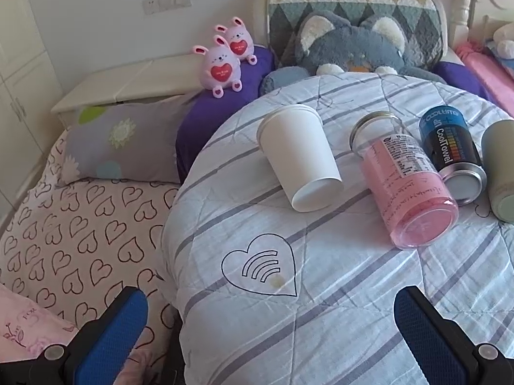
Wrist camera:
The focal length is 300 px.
With pixel x increasing to the right, is the image centre's x minus the jar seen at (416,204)'s x-coordinate positive or negative?
Answer: Negative.
Should a gripper that must stay clear of the cup avoid moving left from the jar, as seen by the camera?
Answer: Yes.
Sorting by position in the frame with the highest in the image listed first, which of the jar or the cup comes first?
Answer: The cup.
